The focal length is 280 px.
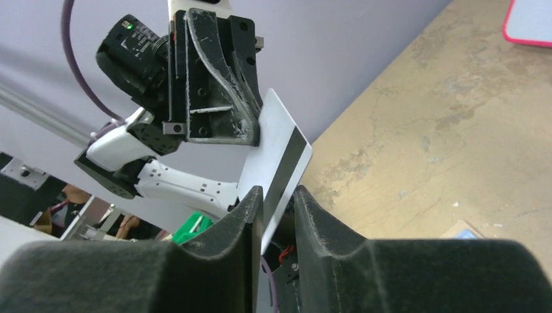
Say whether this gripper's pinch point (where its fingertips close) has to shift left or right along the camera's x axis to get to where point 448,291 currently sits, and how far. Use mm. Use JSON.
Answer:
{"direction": "right", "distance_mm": 20}

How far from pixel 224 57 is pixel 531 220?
0.34 m

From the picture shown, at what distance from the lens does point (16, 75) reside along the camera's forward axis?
657 millimetres

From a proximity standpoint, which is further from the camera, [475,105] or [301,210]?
[475,105]

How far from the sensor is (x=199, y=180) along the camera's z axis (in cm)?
52.8

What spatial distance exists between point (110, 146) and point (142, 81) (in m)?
0.20

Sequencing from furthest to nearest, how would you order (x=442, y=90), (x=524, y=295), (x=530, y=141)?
(x=442, y=90) > (x=530, y=141) > (x=524, y=295)

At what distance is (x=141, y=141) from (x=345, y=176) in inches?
14.72

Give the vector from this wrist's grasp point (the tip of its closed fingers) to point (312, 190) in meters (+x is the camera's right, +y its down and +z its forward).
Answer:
(0.070, 0.049, 0.483)

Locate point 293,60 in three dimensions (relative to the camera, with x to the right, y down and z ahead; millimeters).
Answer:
(29, -246, 693)

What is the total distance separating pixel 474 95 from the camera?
425 millimetres

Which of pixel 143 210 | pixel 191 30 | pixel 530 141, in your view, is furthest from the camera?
pixel 143 210

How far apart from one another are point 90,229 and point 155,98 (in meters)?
1.07

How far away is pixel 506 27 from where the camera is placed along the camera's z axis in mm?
413

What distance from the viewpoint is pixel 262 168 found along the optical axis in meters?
0.17

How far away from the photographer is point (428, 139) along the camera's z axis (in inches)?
17.71

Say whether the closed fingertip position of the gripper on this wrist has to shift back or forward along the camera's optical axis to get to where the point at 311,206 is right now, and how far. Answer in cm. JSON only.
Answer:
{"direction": "back", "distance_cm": 4.0}

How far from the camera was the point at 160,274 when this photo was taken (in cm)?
3.8

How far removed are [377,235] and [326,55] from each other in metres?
0.46

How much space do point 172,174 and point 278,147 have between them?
43.3 cm

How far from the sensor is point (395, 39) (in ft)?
2.25

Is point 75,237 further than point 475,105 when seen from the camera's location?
Yes

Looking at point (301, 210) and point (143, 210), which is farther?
point (143, 210)

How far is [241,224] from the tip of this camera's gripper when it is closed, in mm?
58

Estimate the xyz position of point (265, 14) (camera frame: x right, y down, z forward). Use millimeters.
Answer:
(-37, -333, 636)

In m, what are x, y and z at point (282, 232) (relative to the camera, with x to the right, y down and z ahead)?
(0.002, 0.140, 0.557)

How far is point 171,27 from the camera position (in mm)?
216
